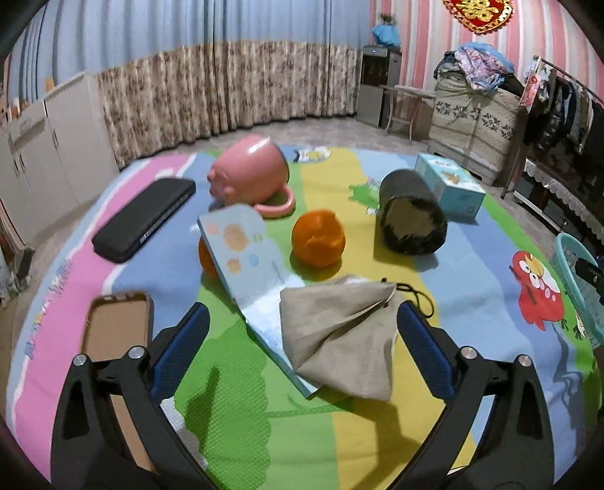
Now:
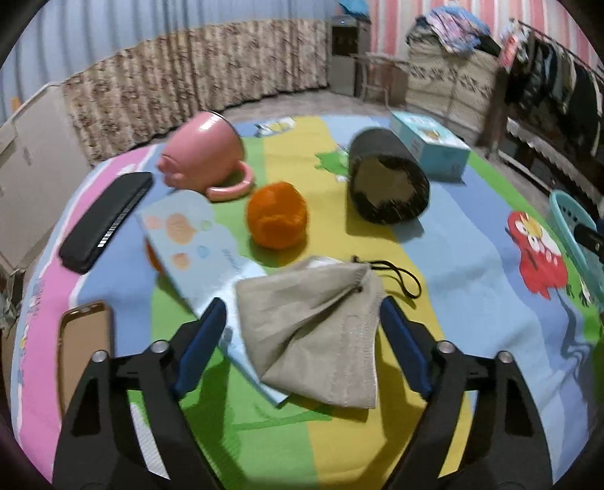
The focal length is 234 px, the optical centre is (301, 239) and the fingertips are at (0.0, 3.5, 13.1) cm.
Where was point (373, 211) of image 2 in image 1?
[398, 242]
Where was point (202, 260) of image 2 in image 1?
[252, 268]
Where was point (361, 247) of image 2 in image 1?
[385, 272]
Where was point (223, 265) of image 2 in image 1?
[270, 274]
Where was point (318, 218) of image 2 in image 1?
[350, 243]
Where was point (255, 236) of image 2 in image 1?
[299, 253]
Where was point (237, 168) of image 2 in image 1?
[280, 190]
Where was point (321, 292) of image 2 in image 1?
[356, 303]
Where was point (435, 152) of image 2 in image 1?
[454, 194]
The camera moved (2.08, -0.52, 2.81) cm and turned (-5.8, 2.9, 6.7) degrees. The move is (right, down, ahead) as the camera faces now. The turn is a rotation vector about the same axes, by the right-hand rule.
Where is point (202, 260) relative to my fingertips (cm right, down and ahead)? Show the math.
Match in image 1: (252, 268)
Lens distortion: too large to triangulate
Depth ≈ 14.0 cm
Right of the camera ≈ -6.4 cm
Down from the camera ≈ 1.3 cm
From the fingertips = (right, down, depth) - fingertips = (-6.4, 1.3, 14.0) - (0.0, 3.5, 13.1) = (-6.4, -2.2, 0.9) cm
Would closing now pinch that exact spot? no
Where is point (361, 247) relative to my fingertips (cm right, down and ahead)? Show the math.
Match in image 1: (385, 272)
Lens distortion: too large to triangulate
Depth ≈ 17.2 cm
Right of the camera = (x - centre x) · depth / focal length = (361 - 301) · 17.2 / 234 = 4.4 cm
Down from the camera = (y - centre y) · depth / focal length = (247 - 239) · 17.2 / 234 = 0.6 cm
From the fingertips = (right, down, depth) - fingertips = (4.4, 0.6, 17.2) - (0.0, 3.5, 13.1) = (4.4, -2.9, 4.1) cm
Would closing now pinch that exact spot? no
